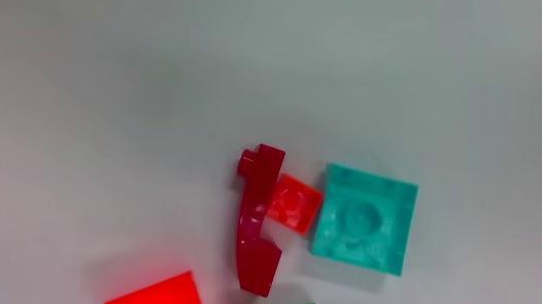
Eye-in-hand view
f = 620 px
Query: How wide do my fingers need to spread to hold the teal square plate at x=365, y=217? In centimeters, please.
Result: 3.2 centimetres
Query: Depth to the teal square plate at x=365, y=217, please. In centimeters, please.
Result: 21.7 centimetres
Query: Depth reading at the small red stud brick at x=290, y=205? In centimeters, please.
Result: 21.3 centimetres
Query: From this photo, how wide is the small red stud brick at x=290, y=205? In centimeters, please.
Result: 1.6 centimetres
